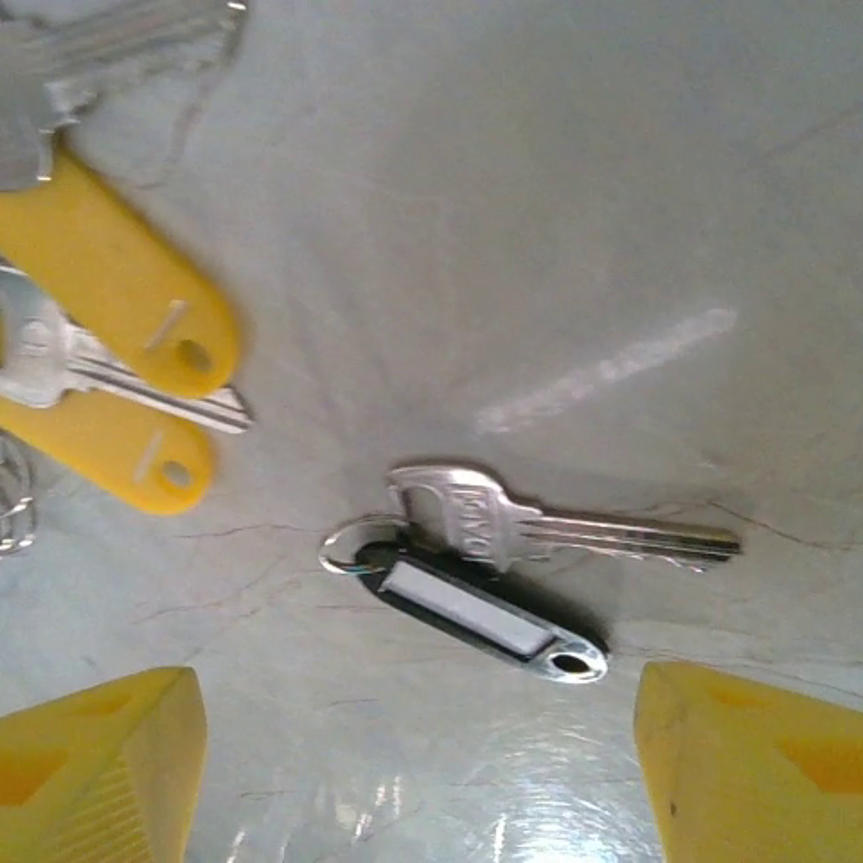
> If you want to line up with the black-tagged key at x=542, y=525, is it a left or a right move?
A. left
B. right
B
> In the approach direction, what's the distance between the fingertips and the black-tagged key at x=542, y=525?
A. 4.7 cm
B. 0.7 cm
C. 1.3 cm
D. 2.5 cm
D
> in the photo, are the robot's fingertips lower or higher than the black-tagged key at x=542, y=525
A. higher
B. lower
B
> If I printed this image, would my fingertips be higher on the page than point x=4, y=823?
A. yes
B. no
A
